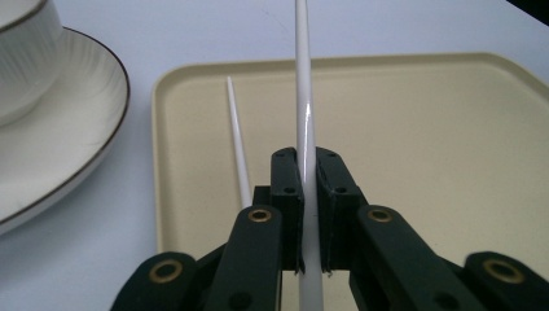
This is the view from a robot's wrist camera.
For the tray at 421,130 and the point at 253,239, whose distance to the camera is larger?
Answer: I'd go with the tray at 421,130.
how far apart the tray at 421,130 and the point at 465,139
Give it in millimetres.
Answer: They're about 38 mm apart.
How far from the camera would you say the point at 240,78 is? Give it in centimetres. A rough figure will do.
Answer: It's about 24 cm away.
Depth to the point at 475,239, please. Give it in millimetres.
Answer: The point at 475,239 sits about 174 mm away.
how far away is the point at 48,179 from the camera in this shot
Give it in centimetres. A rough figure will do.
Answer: About 15 cm.
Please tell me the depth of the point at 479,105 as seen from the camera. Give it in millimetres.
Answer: About 265 mm from the camera.
